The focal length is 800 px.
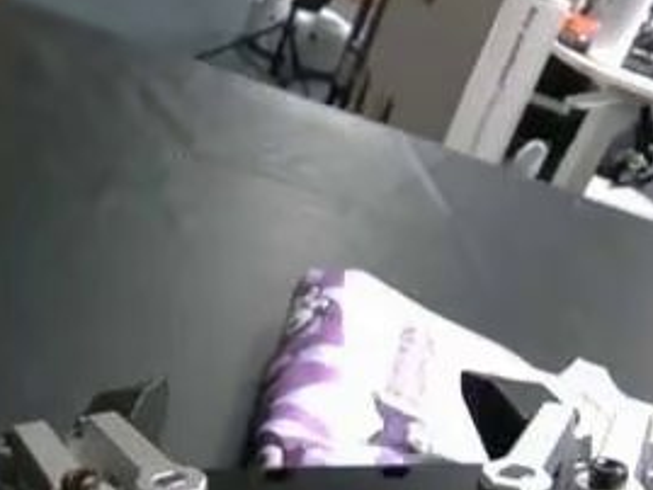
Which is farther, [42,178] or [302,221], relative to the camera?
[302,221]

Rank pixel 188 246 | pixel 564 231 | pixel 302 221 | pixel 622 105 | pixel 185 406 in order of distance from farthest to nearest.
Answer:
pixel 622 105
pixel 564 231
pixel 302 221
pixel 188 246
pixel 185 406

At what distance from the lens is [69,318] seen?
0.915ft

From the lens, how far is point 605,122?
1567mm

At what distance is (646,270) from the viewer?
1.816ft

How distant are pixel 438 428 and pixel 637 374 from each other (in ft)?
0.670

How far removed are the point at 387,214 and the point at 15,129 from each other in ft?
0.688

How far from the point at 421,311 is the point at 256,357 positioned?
2.53 inches

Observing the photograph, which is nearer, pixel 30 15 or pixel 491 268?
pixel 491 268

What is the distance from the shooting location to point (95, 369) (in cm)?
26.2

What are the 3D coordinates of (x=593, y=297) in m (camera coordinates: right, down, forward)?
(0.155, 0.030, 0.474)

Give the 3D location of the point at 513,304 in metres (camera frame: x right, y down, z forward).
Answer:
(0.098, 0.031, 0.427)

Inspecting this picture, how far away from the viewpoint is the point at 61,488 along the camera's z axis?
159 millimetres

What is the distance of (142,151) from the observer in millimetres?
415

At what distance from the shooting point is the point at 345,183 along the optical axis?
19.09 inches

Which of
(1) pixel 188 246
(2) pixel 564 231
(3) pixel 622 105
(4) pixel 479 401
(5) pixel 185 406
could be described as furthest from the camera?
(3) pixel 622 105

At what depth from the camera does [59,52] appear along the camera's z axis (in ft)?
1.632

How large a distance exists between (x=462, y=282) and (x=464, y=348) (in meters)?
0.144

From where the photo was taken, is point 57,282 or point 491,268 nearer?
point 57,282

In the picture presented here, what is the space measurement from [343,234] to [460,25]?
3.573 ft

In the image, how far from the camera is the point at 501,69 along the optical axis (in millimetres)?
1315

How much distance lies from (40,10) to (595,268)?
417 mm

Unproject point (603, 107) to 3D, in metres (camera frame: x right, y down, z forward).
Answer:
(0.534, -0.266, 1.554)
